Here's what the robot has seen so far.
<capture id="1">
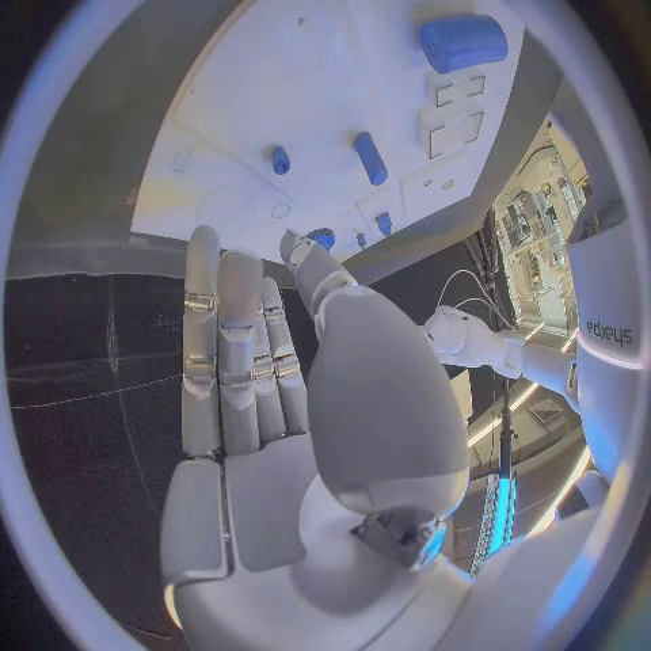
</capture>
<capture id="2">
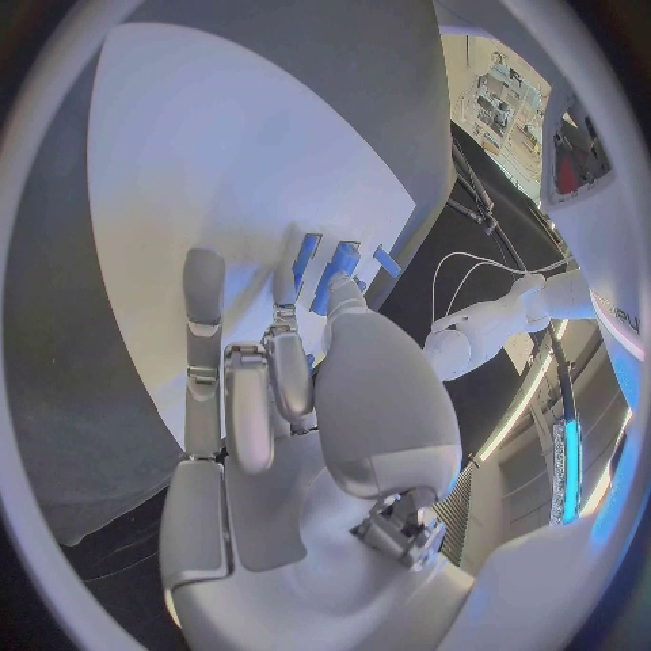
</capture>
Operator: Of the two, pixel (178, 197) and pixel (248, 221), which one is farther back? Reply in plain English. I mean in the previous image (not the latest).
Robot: Pixel (248, 221) is the farther one.
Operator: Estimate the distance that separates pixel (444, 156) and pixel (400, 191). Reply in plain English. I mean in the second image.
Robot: 18.1cm or so.
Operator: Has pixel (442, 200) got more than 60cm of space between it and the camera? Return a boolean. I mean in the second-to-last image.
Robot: False
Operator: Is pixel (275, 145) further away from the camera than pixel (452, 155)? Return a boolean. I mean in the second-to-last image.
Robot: False
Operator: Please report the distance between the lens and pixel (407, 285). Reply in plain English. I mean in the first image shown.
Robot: Roughly 78.8cm.
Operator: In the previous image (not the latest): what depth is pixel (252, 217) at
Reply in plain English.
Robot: I'd estimate 19.4cm.
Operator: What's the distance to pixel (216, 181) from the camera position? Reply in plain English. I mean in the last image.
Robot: Around 6.3cm.
